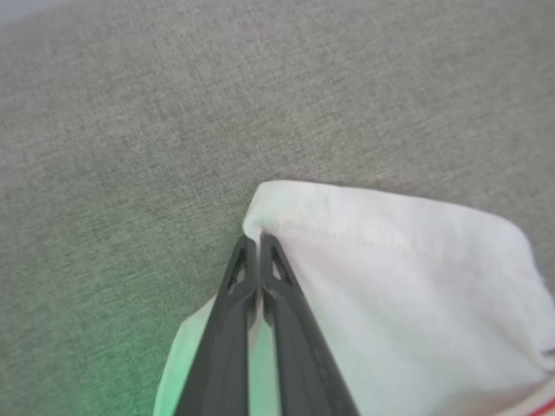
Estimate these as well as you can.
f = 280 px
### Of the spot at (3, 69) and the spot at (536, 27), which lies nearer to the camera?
spot at (3, 69)

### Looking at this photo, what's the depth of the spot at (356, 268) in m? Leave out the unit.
0.101

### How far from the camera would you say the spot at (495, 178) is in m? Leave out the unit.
0.119

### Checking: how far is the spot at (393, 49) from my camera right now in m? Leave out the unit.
0.116

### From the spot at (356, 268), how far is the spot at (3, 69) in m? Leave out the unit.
0.143

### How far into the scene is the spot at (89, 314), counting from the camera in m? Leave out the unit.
0.087

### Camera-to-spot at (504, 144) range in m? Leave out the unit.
0.122

